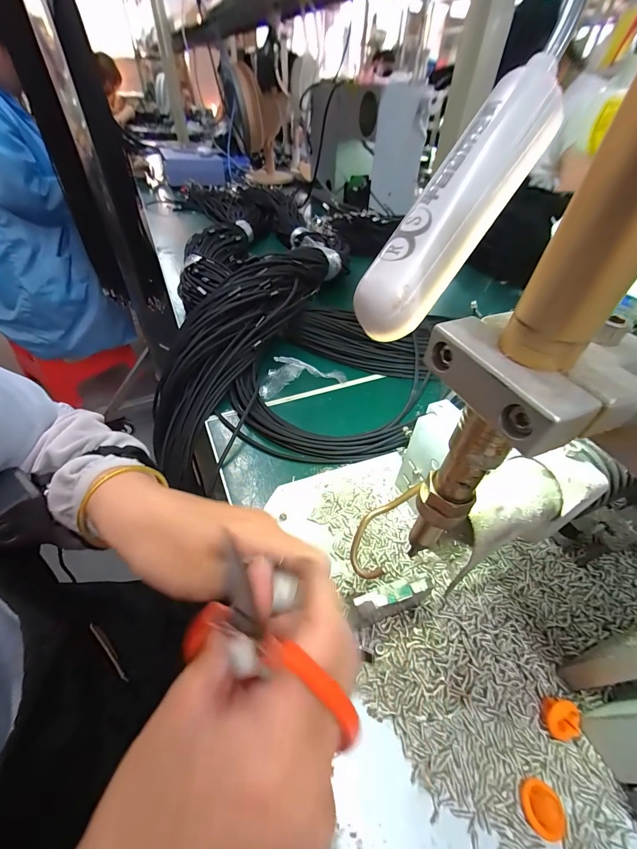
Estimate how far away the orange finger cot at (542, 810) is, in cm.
16.3
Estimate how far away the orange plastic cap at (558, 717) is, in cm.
18.6
